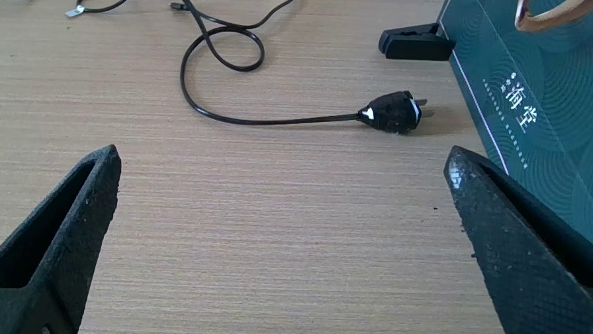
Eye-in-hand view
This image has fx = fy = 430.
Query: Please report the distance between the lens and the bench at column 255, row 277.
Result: 26.7 centimetres
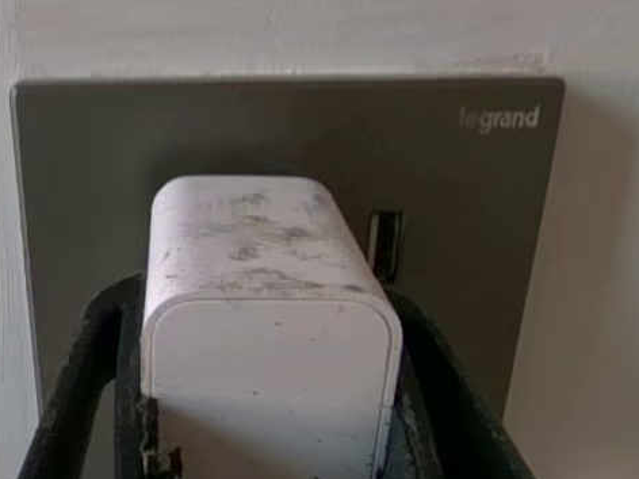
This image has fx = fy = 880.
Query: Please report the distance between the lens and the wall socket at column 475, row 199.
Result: 16.0 centimetres
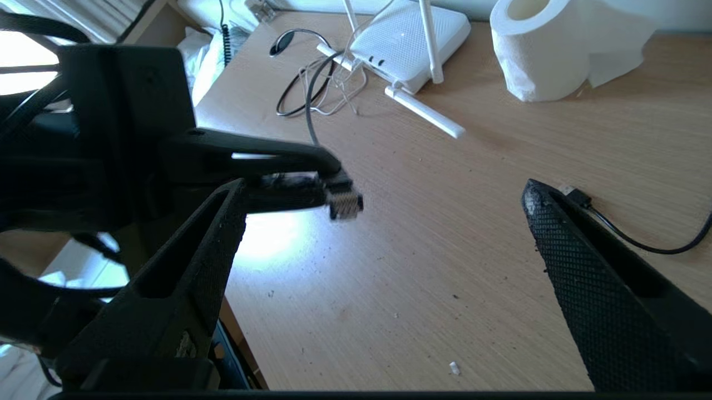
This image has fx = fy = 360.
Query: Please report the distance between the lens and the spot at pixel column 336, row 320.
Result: 41.7 centimetres
